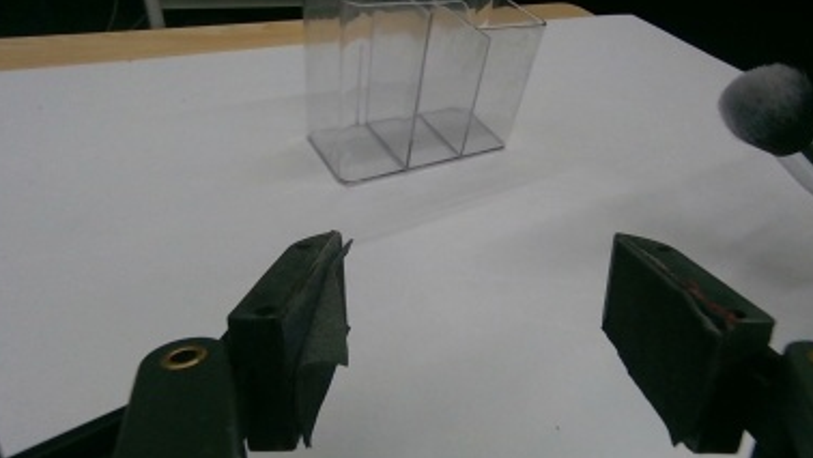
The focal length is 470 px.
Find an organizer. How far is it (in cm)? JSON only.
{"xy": [420, 52], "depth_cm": 23.4}
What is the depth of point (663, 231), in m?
0.296
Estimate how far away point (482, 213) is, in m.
0.278
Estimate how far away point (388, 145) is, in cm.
26.8
